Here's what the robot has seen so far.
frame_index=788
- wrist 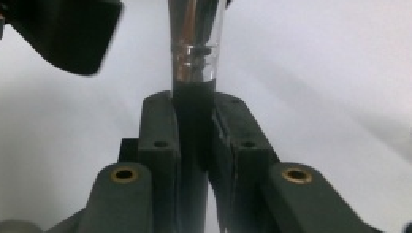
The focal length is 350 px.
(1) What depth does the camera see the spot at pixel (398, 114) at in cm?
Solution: 25.3
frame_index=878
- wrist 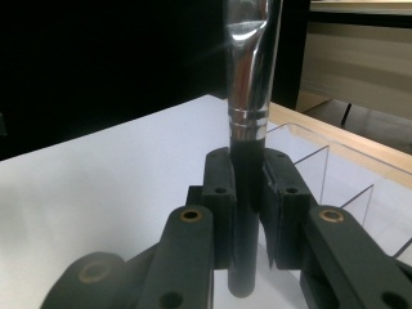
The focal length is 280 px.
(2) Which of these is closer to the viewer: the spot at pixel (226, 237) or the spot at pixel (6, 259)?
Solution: spot at pixel (226, 237)
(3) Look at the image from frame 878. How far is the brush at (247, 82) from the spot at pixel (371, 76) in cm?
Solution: 149.6
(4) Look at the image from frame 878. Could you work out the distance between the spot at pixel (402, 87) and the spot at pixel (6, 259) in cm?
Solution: 147.2
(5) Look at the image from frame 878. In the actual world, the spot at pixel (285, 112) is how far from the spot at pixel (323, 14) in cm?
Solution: 75.8
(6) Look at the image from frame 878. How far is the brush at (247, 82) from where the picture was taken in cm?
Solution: 7.3
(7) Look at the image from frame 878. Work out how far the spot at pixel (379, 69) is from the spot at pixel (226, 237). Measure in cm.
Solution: 148.9
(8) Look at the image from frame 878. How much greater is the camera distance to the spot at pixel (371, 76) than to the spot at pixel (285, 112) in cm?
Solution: 75.2
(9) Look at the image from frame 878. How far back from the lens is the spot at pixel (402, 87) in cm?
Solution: 119.9
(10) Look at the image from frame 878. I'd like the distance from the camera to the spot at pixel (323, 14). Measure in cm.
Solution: 106.0
